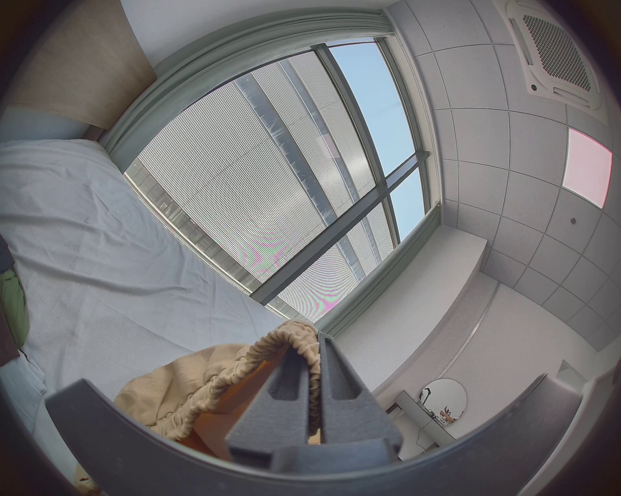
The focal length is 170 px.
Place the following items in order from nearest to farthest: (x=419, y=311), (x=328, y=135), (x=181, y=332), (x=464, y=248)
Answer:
(x=181, y=332)
(x=328, y=135)
(x=419, y=311)
(x=464, y=248)

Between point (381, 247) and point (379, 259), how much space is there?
15.9cm

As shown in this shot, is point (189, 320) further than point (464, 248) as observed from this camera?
No

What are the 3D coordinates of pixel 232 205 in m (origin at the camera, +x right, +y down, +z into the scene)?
(-0.530, -0.293, 1.060)

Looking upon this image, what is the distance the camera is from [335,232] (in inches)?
58.04

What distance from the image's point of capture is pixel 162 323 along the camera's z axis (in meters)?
0.386

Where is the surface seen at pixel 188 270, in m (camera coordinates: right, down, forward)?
(-0.619, 0.112, 0.732)

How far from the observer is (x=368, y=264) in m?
1.921

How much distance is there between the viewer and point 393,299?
189.1 centimetres

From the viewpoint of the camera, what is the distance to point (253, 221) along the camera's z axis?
1177 mm

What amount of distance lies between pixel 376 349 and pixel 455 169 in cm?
232.7

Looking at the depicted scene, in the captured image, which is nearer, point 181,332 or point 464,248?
point 181,332

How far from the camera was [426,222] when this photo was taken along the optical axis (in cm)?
201.4

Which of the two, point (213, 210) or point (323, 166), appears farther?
point (323, 166)

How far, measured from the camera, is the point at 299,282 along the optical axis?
1.489 m

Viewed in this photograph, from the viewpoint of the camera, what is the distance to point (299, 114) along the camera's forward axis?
1021mm

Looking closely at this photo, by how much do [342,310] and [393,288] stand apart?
0.775 meters

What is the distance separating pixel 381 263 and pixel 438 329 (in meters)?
1.138

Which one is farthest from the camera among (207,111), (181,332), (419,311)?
(419,311)

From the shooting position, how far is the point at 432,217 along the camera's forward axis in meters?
2.050

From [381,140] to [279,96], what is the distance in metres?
1.083

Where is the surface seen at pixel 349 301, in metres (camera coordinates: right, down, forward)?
(0.421, 0.574, 1.742)

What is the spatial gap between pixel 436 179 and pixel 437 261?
112.3cm
